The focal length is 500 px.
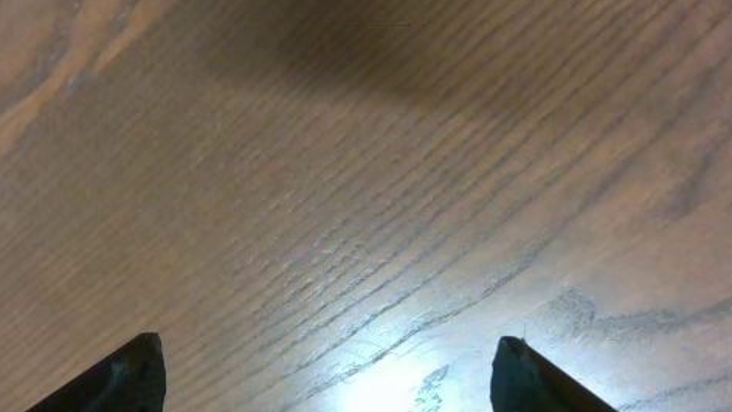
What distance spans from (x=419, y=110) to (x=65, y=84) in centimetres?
14.7

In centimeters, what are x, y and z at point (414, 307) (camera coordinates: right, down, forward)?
(1.9, 3.9, 19.9)

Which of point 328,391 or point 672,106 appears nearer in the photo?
point 672,106

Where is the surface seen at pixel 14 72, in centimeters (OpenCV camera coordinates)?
(-15.0, -5.7, 20.2)

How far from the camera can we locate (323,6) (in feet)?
0.608

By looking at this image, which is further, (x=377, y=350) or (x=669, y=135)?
(x=377, y=350)

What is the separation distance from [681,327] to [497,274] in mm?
67

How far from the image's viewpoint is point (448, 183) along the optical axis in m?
0.191

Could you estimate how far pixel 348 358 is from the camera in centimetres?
20.6

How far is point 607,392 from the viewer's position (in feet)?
0.645

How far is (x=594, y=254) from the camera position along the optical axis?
189mm

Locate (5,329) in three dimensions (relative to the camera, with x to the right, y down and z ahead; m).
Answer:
(-0.167, 0.057, 0.222)

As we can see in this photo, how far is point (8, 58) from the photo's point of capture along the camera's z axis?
0.201 metres

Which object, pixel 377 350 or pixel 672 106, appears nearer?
pixel 672 106

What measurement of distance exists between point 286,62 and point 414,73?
1.93 inches

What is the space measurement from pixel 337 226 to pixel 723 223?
0.136m

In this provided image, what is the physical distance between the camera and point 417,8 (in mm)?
182

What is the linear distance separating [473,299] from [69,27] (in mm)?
197

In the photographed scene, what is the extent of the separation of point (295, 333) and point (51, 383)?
0.121m

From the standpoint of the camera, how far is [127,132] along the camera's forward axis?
0.658 ft

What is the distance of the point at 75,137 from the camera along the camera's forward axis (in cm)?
20.3
